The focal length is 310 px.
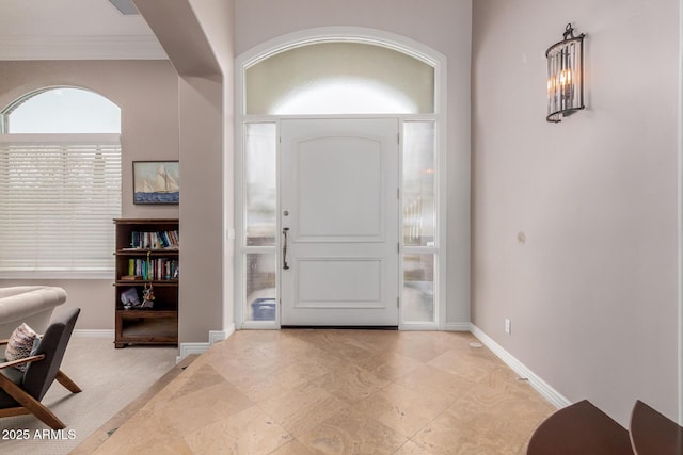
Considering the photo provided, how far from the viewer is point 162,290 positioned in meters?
3.68

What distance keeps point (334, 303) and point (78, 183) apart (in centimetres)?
348

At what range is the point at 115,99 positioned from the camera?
379cm

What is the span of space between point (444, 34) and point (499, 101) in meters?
1.16

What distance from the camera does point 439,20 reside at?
3.23 metres

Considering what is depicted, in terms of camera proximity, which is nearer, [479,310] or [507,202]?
[507,202]

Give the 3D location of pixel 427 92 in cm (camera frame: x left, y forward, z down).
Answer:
(-92, 331, -146)

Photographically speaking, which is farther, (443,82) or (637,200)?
(443,82)

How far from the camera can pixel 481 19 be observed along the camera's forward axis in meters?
2.98

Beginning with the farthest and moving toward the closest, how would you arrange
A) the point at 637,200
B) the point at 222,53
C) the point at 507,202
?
the point at 222,53 → the point at 507,202 → the point at 637,200

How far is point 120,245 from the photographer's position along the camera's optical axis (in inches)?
137

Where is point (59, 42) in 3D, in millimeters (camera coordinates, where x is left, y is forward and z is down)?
(3437, 3754, -2261)

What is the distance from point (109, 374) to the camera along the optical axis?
9.45 feet

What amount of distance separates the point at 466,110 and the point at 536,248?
5.70ft

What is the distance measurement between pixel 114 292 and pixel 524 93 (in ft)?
14.9

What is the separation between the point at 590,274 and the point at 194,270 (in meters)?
3.08

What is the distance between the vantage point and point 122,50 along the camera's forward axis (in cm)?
376

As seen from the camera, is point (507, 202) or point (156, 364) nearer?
point (507, 202)

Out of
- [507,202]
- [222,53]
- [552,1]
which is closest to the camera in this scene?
[552,1]

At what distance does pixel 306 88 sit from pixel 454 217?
210 centimetres

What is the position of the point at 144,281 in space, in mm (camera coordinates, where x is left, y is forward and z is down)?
(2173, 3402, 601)

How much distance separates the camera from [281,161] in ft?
10.8

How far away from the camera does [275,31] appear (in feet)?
10.7
